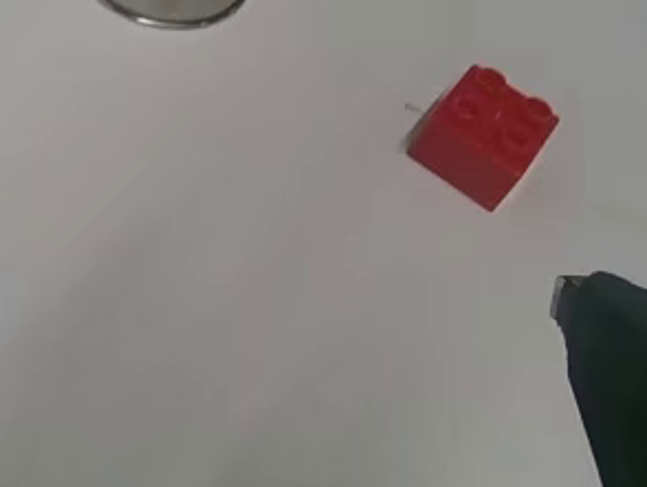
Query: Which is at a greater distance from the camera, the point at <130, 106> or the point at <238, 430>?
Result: point at <130, 106>
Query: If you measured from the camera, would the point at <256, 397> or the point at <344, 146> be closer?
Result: point at <256, 397>
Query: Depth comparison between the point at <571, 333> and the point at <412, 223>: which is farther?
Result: point at <412, 223>
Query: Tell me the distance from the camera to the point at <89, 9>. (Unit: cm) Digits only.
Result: 26.2
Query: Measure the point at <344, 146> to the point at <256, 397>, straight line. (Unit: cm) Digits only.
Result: 8.8
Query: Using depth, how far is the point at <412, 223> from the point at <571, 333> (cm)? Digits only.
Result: 15.0
